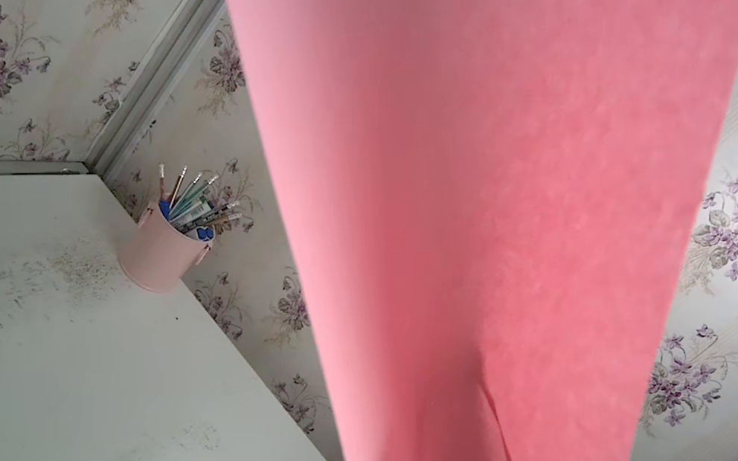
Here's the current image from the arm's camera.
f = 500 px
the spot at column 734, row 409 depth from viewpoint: 25.3 inches.
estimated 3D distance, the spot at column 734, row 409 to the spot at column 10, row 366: 35.8 inches.
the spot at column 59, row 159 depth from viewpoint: 34.7 inches.
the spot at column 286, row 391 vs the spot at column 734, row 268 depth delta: 9.7 inches.
